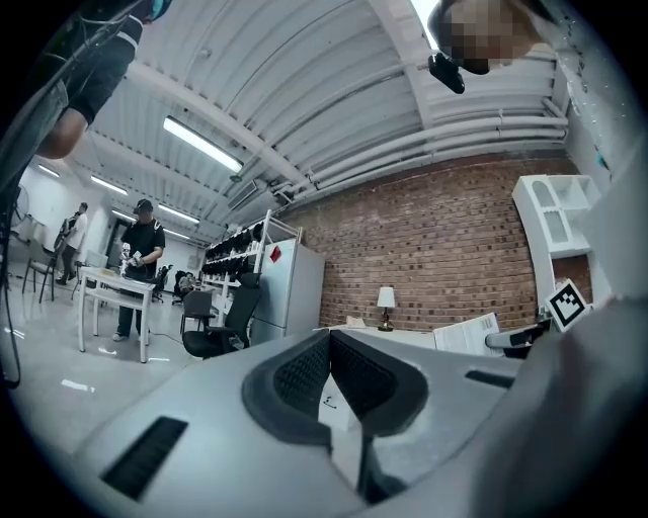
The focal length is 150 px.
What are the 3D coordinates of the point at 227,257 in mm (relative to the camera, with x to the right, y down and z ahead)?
(-1683, 16, 2347)

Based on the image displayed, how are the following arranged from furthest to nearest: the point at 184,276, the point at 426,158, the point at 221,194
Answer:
the point at 184,276 → the point at 221,194 → the point at 426,158

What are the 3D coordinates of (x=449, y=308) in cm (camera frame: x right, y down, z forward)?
(102.1, 42.8, 102.6)

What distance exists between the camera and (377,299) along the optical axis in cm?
141.6

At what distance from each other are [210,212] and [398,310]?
4.627 meters

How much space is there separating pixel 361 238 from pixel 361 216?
0.300 m

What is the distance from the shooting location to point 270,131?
1576 mm

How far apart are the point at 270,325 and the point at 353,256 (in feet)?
3.705

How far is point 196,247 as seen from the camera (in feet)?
16.536

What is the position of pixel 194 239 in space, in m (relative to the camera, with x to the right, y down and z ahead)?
(-5.003, -0.664, 4.771)

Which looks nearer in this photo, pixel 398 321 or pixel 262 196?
pixel 398 321

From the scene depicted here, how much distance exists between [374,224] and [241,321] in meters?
1.685

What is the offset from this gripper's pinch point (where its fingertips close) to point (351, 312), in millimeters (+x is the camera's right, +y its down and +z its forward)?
(266, 531, 1422)

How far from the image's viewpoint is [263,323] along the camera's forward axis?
138.7cm

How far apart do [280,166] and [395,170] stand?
155.2cm

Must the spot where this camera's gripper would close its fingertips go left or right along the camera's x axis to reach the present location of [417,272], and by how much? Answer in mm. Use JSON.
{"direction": "right", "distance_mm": 830}

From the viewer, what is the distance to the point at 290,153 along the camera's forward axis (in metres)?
1.938

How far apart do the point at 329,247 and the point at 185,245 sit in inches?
239.90

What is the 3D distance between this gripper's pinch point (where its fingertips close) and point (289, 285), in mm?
1300

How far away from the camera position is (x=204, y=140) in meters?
1.219

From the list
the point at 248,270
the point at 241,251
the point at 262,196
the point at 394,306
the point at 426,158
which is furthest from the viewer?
the point at 262,196

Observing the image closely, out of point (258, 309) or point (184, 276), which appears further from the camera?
point (184, 276)

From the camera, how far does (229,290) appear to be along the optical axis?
82.14 inches

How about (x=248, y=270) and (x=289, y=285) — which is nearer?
(x=289, y=285)

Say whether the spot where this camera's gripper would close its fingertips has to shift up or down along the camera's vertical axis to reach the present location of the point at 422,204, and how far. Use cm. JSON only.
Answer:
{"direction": "up", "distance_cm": 59.2}

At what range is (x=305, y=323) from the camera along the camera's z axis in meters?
1.465

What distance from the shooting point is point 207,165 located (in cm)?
205.3
